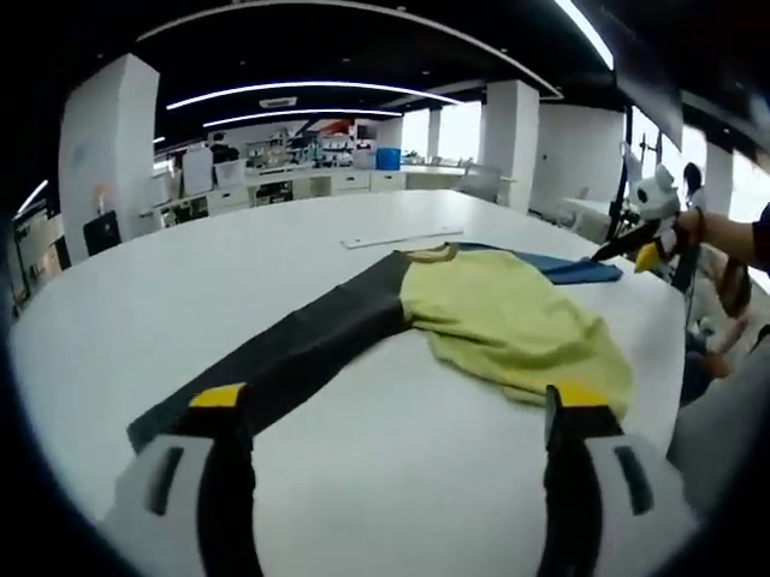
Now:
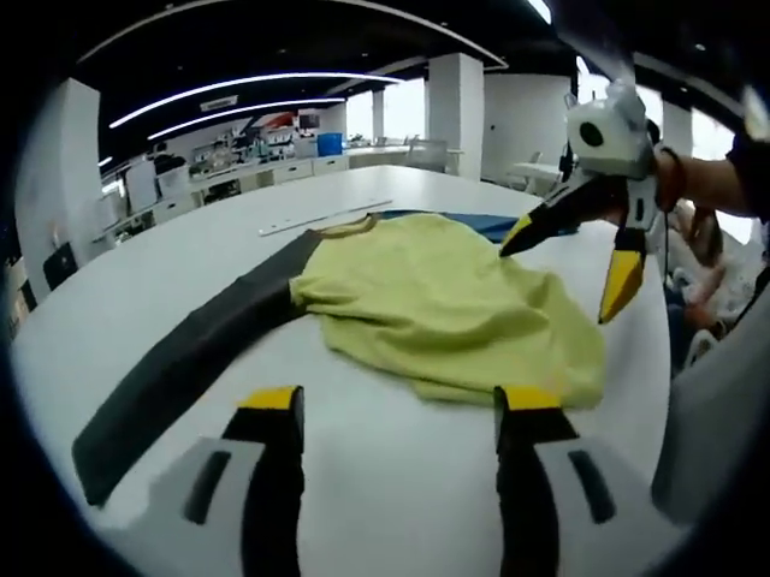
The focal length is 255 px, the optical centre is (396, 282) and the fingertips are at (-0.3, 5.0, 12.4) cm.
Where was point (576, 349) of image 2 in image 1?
[614, 376]
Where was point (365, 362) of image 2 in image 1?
[468, 371]
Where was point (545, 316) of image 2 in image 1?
[594, 349]
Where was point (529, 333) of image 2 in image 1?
[583, 360]
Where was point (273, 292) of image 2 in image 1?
[386, 307]
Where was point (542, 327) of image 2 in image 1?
[591, 356]
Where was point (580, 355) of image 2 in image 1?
[616, 380]
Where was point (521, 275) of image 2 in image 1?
[579, 316]
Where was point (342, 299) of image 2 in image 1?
[449, 320]
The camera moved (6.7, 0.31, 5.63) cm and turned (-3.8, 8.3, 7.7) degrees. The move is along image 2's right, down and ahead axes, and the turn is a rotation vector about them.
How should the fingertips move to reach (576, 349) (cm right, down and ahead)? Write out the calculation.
Match in image 1: (614, 376)
Lens distortion: too large to triangulate
Estimated depth ≈ 16.2 cm
Right of the camera ≈ 14.6 cm
Down from the camera ≈ 5.4 cm
Offset = (right, down, depth) - fingertips = (14.6, 5.4, 16.2) - (-0.3, 5.0, 12.4) = (14.9, 0.4, 3.8) cm
If I closed now, would that point be between the fingertips? no
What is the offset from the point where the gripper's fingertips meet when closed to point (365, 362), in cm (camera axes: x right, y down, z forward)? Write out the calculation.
Match in image 1: (468, 371)
Lens distortion: too large to triangulate
Estimated depth ≈ 17.5 cm
Right of the camera ≈ -2.2 cm
Down from the camera ≈ 5.7 cm
Offset = (right, down, depth) - fingertips = (-2.2, 5.7, 17.5) - (-0.3, 5.0, 12.4) = (-1.9, 0.7, 5.1) cm
If I closed now, would that point be between the fingertips? no
